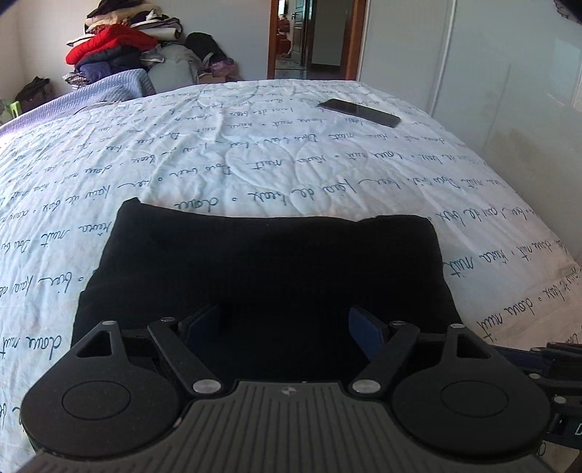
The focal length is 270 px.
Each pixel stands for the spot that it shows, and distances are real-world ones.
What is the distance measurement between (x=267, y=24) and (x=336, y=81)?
1928 mm

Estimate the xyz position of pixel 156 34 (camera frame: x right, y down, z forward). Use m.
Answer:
(-0.967, -1.562, 1.387)

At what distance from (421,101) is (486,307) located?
991 millimetres

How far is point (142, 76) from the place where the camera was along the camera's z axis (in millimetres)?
846

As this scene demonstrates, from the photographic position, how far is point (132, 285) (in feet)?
0.53

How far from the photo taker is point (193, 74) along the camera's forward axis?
1667mm

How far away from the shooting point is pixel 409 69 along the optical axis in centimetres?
89.3

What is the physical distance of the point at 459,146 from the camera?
0.41m

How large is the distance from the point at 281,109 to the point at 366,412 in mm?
506

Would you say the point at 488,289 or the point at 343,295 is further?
the point at 488,289

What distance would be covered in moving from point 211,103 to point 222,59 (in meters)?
1.83

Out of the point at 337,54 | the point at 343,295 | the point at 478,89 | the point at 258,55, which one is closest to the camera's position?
the point at 343,295

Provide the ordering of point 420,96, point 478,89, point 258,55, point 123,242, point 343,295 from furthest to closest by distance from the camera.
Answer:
point 258,55 → point 420,96 → point 478,89 → point 123,242 → point 343,295

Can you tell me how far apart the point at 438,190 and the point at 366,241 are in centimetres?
17.9

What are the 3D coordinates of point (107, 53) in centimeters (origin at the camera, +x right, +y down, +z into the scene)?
(-117.8, -124.9, 114.1)

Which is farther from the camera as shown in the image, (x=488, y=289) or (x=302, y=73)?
(x=302, y=73)

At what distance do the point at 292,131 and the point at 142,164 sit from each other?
0.23 m

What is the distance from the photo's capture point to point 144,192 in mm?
277

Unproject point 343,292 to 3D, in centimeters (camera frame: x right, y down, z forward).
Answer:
(3.5, 3.0, 16.4)

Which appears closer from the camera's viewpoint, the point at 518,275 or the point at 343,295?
the point at 343,295

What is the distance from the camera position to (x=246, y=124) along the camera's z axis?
40.9cm

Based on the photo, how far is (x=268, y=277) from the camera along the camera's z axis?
0.17 m

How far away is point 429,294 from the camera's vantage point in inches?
6.47
